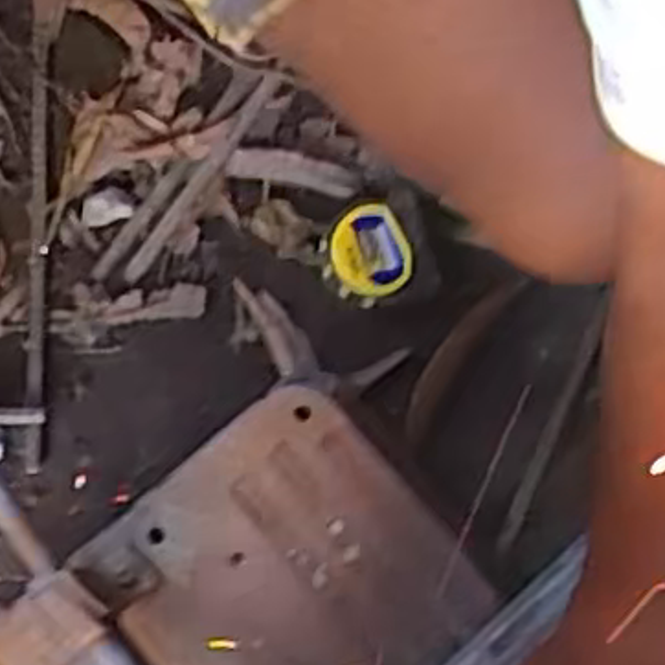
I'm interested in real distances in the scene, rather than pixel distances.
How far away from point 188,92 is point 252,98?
0.042 m

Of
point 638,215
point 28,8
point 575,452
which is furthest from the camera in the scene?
point 28,8

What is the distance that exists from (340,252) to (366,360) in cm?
7.2

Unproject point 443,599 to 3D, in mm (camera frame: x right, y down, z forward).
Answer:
(61, 146, 674)

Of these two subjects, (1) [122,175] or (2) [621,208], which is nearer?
(2) [621,208]

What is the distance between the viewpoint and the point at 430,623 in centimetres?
66.9

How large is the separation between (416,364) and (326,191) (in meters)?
0.126

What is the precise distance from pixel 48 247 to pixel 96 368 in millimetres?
86

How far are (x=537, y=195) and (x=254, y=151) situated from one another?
0.365 metres

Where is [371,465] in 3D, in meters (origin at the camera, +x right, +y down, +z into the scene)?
(0.021, 0.073, 0.671)

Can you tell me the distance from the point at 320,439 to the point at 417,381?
0.114 meters

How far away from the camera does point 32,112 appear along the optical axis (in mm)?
812

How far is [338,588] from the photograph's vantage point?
676mm

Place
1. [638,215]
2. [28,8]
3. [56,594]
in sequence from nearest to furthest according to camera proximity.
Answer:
[638,215] < [56,594] < [28,8]

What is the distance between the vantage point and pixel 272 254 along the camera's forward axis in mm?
795

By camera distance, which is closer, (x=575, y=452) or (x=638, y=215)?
(x=638, y=215)

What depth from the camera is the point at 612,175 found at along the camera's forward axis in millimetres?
430

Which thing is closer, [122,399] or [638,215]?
[638,215]

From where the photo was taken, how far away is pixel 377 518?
0.675 m

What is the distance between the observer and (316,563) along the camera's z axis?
681 mm

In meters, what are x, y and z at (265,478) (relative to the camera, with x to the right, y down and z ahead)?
(-0.037, 0.081, 0.675)

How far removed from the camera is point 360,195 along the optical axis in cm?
78.9

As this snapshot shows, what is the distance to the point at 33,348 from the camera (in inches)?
30.84
